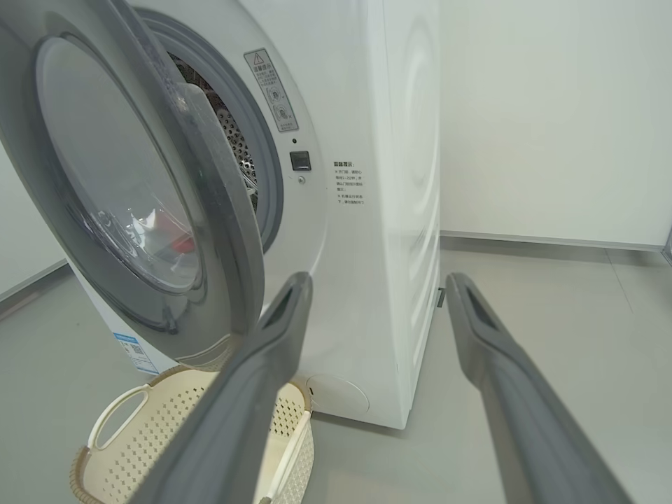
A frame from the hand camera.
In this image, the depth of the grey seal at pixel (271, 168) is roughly 15.6in.
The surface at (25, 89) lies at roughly 17.6in from the camera.
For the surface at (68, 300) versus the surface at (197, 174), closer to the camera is the surface at (197, 174).
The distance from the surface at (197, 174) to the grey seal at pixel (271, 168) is 6.4in.
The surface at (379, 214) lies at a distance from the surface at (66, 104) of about 16.6in.
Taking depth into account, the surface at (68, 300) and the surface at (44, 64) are 35.0in apart.
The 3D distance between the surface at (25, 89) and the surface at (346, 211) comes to 16.4in.
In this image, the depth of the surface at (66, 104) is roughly 18.4in.
